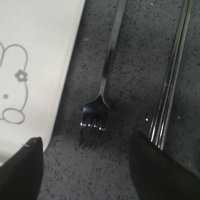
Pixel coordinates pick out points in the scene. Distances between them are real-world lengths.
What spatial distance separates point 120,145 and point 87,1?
143 mm

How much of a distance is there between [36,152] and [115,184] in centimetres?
14.4

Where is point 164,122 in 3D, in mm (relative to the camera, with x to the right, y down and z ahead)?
(63, 22, 224)

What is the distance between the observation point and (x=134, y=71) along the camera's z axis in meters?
0.219

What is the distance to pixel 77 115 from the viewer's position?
0.215 m

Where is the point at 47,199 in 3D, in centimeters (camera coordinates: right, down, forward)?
(-5.1, 9.5, 21.6)

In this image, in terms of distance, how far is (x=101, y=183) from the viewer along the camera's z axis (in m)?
0.221

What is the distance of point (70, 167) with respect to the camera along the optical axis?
8.54 inches

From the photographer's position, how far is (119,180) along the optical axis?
0.223 meters

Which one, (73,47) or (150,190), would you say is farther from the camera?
(73,47)

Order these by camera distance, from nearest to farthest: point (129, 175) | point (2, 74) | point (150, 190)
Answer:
point (150, 190) → point (2, 74) → point (129, 175)

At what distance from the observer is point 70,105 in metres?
0.214

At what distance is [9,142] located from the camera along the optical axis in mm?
207

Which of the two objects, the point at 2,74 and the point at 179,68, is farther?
the point at 179,68

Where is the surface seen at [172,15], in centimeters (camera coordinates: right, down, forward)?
(7.0, -8.2, 22.0)

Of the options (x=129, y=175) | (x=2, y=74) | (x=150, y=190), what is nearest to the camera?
(x=150, y=190)

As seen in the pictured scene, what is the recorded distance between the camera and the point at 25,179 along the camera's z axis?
0.085 metres

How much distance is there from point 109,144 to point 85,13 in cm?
12.9

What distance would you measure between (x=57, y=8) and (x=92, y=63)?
61 millimetres

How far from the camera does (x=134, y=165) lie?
0.112 meters

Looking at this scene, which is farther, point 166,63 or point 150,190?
point 166,63

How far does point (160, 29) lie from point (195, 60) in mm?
45

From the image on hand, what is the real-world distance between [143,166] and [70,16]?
0.160 m
